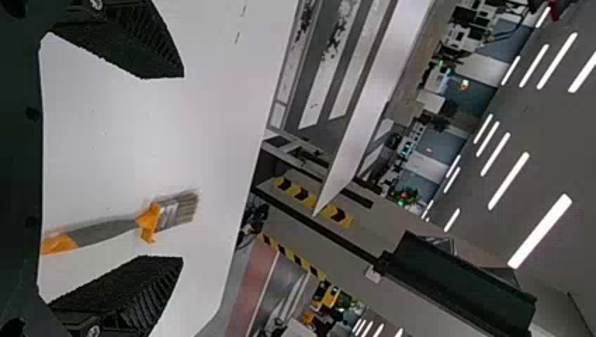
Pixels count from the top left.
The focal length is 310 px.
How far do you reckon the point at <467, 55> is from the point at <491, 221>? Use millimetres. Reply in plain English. Measured in 3D, the distance from the point at <467, 55> to the point at <491, 221> is 5608 mm.
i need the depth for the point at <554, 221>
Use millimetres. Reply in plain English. The camera is separated from the point at <554, 221> by 3474 mm.
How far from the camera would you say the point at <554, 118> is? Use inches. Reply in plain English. From the viewpoint of this photo, the point at <554, 118> is 205.2 in away.
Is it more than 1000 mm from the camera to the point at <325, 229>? Yes.
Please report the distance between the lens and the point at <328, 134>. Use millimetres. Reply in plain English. Along the camera's viewing axis, the point at <328, 134> is 3635 mm out.
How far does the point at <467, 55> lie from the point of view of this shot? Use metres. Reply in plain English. In camera coordinates, the point at <467, 55> has a depth of 8.862 m.
